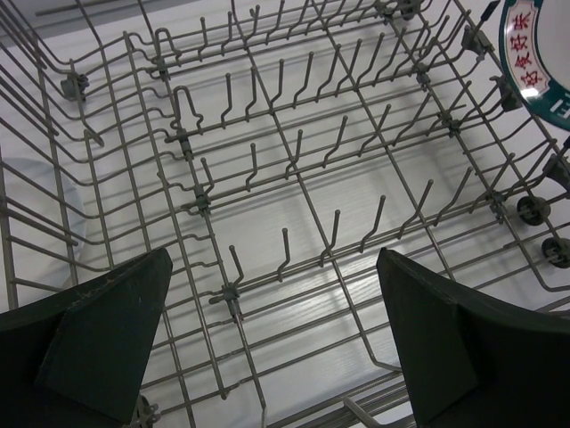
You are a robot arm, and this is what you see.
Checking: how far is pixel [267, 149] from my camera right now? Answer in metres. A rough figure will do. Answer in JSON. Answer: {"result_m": 0.41}
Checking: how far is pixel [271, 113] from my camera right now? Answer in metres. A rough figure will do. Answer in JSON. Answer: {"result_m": 0.42}
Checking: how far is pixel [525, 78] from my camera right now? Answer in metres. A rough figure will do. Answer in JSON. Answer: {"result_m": 0.29}
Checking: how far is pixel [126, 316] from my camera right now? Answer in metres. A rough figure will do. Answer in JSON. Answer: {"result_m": 0.11}
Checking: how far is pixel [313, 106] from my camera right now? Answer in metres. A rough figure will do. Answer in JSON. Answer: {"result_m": 0.43}
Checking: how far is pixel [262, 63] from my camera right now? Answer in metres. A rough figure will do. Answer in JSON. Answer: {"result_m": 0.45}
